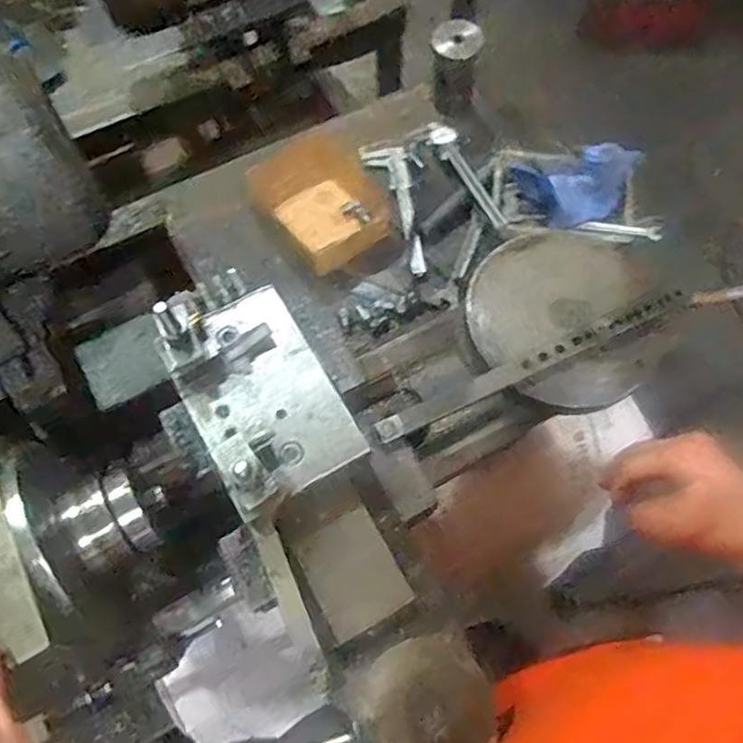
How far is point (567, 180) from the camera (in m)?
0.751
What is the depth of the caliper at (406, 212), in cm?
84.1
